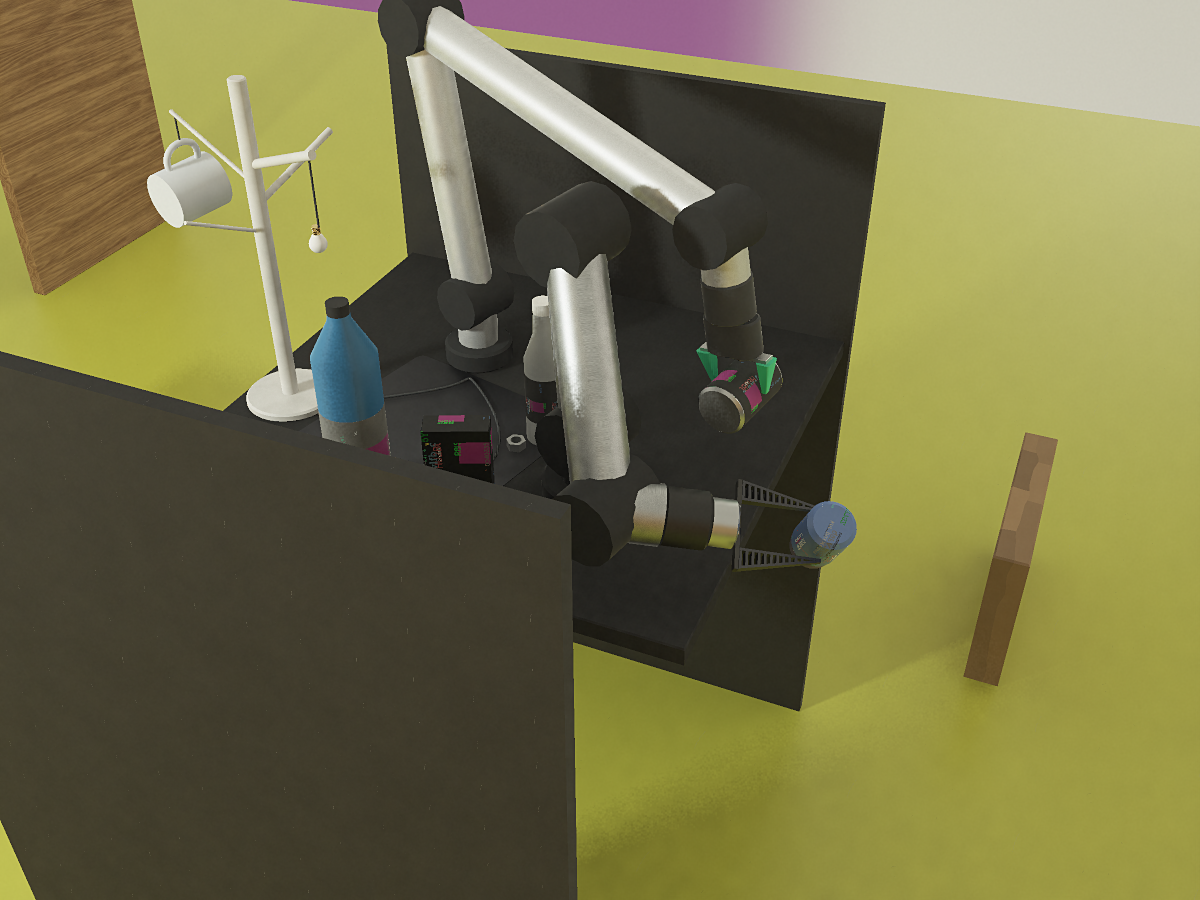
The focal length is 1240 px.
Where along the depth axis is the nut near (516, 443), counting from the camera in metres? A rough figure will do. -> Estimated at 1.8 metres.
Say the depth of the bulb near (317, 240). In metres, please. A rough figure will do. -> 1.7 metres or so.
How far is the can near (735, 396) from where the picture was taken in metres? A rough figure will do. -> It's about 1.7 metres away.
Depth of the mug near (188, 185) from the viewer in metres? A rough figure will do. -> 1.8 metres or so.
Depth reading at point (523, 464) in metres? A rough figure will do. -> Its depth is about 1.8 metres.
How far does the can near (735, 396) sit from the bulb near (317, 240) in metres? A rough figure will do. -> roughly 0.6 metres
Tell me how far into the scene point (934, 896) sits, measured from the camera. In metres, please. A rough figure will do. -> Roughly 2.3 metres.
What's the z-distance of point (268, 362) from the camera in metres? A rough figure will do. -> I'd estimate 3.8 metres.
